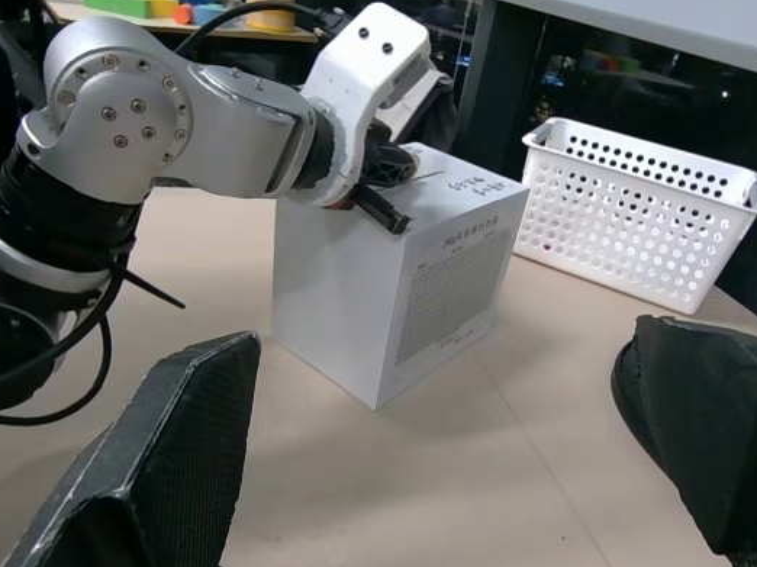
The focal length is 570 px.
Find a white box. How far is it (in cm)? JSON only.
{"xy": [373, 305], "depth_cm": 36.5}
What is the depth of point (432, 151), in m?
0.484
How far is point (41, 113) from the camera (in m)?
0.237
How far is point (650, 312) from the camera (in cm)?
56.8
